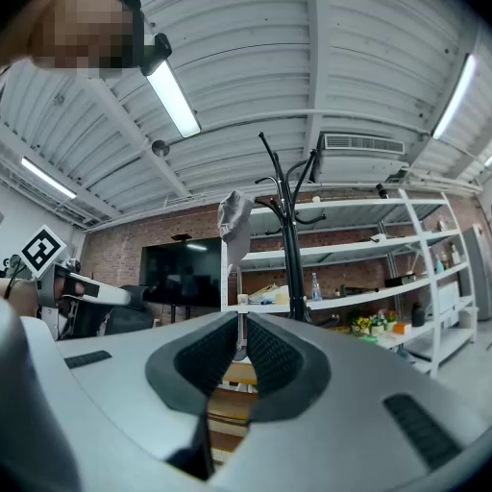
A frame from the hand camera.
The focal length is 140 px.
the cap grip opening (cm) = 11
